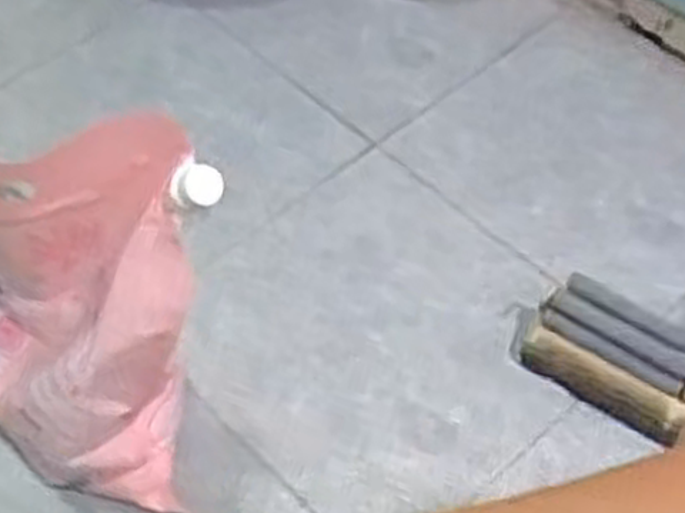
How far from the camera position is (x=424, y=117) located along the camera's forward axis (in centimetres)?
108.9

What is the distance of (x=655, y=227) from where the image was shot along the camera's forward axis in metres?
1.015

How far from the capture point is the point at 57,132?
1.047 metres

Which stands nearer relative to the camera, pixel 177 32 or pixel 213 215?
pixel 213 215

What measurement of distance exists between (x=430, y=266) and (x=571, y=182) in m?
0.176

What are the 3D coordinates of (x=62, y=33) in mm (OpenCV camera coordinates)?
(-301, -239, 1158)

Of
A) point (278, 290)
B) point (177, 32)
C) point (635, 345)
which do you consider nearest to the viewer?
point (635, 345)

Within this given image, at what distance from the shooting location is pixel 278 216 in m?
0.997

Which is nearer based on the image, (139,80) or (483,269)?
(483,269)

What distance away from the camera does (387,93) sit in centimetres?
110.5

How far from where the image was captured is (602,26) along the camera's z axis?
1193 mm

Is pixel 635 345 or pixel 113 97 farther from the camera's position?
pixel 113 97

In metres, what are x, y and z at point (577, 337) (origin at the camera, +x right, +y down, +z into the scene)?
(0.182, 0.064, 0.860)

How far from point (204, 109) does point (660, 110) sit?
1.489 ft

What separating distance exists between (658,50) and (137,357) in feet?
2.422

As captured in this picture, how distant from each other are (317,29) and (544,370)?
47.3 centimetres

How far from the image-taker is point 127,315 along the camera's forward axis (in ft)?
2.115

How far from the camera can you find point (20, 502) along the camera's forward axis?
2.619 ft

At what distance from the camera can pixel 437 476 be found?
32.79 inches

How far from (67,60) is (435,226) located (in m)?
0.436

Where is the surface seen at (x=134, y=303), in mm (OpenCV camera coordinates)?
(-123, 28, 639)

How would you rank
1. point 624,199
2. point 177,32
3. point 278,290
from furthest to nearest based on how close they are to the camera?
point 177,32, point 624,199, point 278,290

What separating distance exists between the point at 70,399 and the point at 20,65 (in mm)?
556
